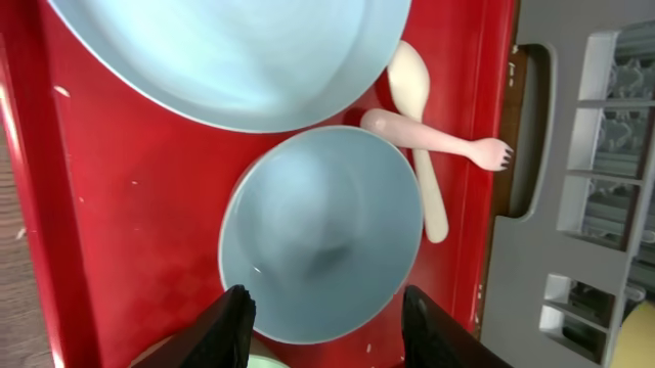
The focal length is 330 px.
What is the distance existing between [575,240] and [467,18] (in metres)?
0.19

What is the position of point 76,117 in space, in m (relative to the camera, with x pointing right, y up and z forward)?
(-0.116, 0.031, 0.152)

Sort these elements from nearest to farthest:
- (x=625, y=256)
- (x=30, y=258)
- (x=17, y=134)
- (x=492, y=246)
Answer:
(x=17, y=134) < (x=30, y=258) < (x=625, y=256) < (x=492, y=246)

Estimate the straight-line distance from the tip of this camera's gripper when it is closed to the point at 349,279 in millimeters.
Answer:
122

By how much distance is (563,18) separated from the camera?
0.25 meters

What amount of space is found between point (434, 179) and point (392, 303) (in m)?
0.10

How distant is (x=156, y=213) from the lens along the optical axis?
176 millimetres

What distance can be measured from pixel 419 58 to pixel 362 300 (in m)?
0.16

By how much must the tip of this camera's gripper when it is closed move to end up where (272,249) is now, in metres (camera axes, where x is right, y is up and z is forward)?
(-0.034, -0.007, 0.113)

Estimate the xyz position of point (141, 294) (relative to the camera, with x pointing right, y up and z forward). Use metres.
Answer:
(-0.102, -0.060, 0.180)

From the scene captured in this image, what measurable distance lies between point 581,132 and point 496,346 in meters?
0.22

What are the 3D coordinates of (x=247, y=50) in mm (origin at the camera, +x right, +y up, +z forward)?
(-43, 73, 178)

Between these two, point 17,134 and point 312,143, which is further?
point 312,143

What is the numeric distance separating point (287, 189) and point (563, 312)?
25.6 cm

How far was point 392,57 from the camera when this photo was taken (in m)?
0.21

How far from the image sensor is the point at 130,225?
17.1 cm

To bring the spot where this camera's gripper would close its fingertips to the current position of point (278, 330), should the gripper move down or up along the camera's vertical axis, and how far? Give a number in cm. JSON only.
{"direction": "down", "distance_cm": 4.3}

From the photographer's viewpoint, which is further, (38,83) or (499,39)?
(499,39)

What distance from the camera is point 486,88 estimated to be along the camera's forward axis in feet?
0.86

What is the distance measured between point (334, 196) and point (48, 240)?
0.15m

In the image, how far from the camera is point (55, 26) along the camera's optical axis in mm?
142

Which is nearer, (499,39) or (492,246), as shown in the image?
(499,39)

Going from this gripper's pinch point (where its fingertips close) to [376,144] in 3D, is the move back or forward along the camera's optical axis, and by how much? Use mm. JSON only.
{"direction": "forward", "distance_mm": 87}

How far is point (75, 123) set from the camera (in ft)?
0.50

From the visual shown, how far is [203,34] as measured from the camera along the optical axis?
16.7 cm

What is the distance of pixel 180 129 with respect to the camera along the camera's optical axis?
173mm

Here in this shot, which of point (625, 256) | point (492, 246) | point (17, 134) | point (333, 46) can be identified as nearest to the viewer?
point (17, 134)
